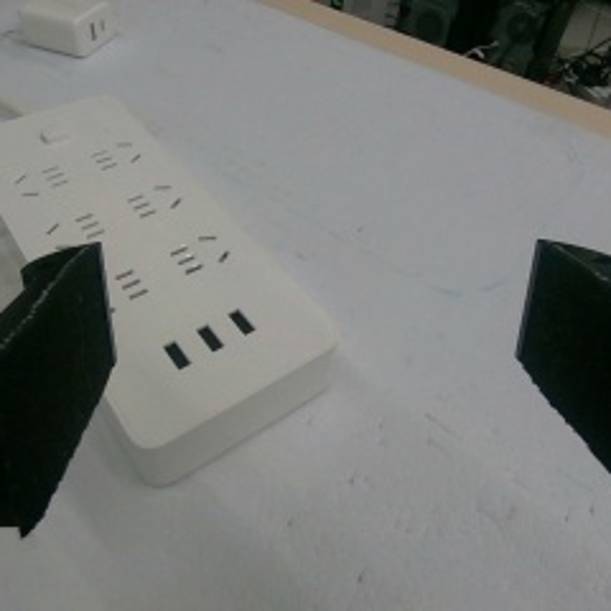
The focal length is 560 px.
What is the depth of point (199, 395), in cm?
18.9
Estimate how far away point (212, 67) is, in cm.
40.4
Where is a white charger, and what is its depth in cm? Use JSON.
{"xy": [67, 26], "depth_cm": 39.0}
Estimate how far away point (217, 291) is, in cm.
22.0
